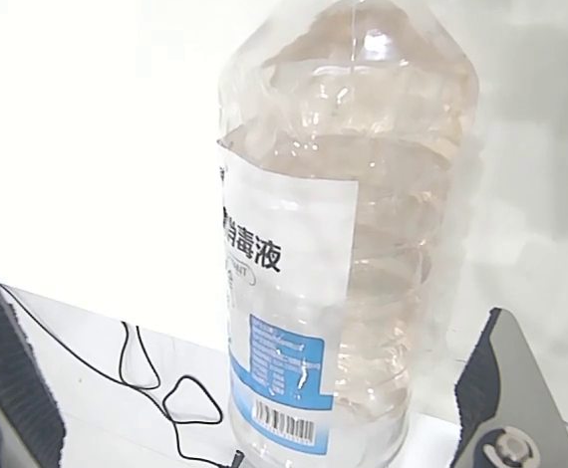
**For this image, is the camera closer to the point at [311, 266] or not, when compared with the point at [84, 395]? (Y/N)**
Y

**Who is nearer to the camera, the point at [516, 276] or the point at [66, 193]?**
The point at [516, 276]

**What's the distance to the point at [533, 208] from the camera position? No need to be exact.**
0.16 m

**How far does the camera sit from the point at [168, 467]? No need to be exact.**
1.33 m

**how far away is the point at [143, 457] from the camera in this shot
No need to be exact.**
1.35 m

